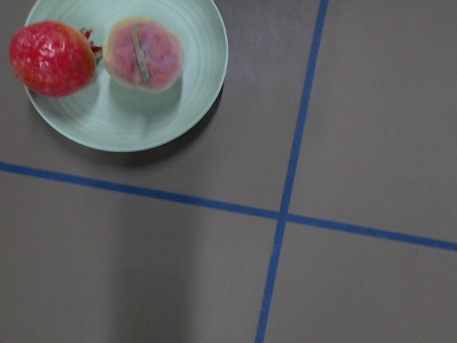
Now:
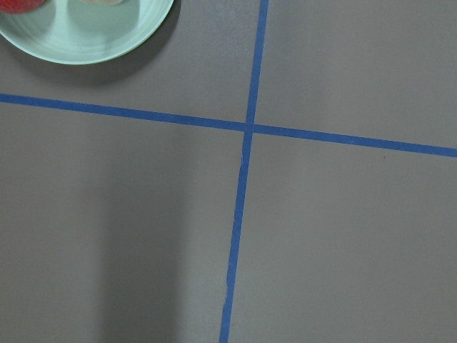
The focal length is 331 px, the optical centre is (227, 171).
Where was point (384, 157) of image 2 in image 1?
[416, 254]
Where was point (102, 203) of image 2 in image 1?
[131, 286]
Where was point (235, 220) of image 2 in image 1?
[264, 311]
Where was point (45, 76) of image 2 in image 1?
[81, 153]
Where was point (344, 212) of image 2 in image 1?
[374, 308]
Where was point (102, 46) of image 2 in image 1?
[141, 129]
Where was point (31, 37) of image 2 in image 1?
[72, 117]
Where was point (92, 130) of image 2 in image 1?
[125, 211]
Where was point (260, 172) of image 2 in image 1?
[292, 263]
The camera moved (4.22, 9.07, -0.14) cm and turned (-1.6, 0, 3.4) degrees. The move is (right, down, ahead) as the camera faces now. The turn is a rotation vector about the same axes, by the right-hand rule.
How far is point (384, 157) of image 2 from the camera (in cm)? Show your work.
In image 1: (416, 254)
Lens distortion: small
With the camera's turn undone = (416, 254) rotated by (1.6, 0, -3.4) degrees = (419, 233)
Shift in y = 233 - 157 = 76 px
Pixels from centre = 233 - 171 = 62 px
Depth = (focal length × move down - pixels from centre × move ahead) / shift = (331 × 9.07 - 62 × (-0.14)) / 76 = (3002.17 - (-8.68)) / 76 = 3010.85 / 76 = 39.6 cm
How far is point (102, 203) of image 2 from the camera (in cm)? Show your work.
In image 1: (131, 286)
Lens distortion: small
With the camera's turn undone = (131, 286) rotated by (1.6, 0, -3.4) degrees = (139, 281)
Shift in y = 281 - 203 = 78 px
Pixels from centre = 281 - 171 = 110 px
Depth = (focal length × move down - pixels from centre × move ahead) / shift = (331 × 9.07 - 110 × (-0.14)) / 78 = (3002.17 - (-15.4)) / 78 = 3017.57 / 78 = 38.7 cm
